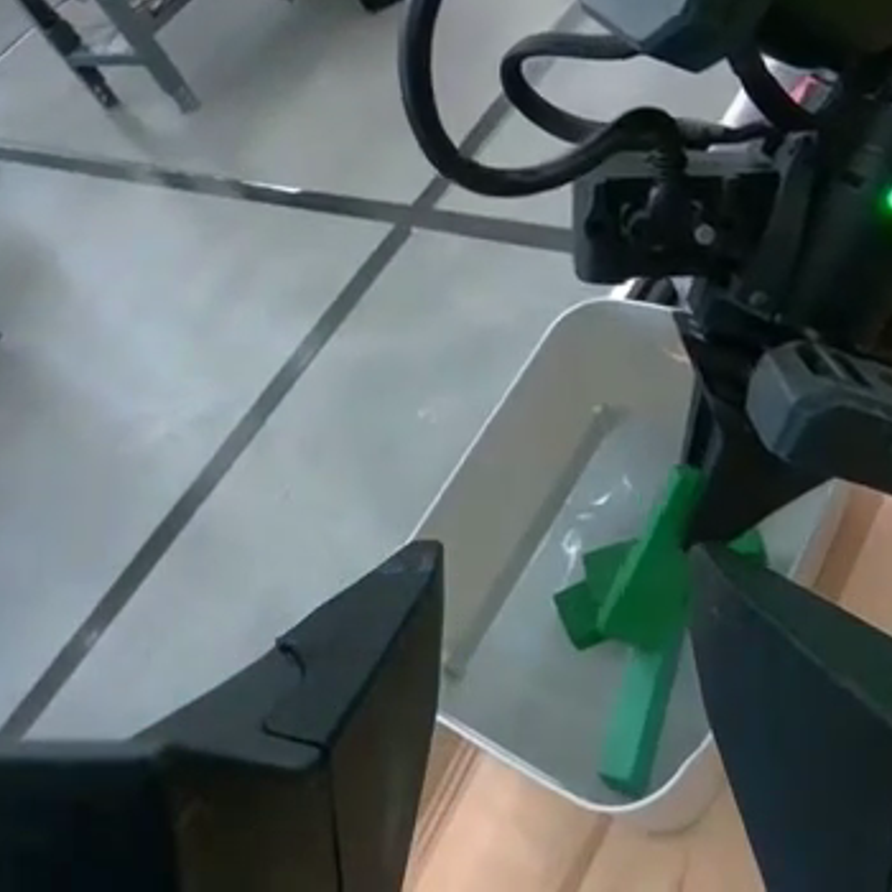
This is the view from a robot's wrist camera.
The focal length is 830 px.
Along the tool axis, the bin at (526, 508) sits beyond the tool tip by 26.4 centimeters.
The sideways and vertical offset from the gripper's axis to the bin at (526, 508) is 0.1 centimeters to the left and 11.0 centimeters down.
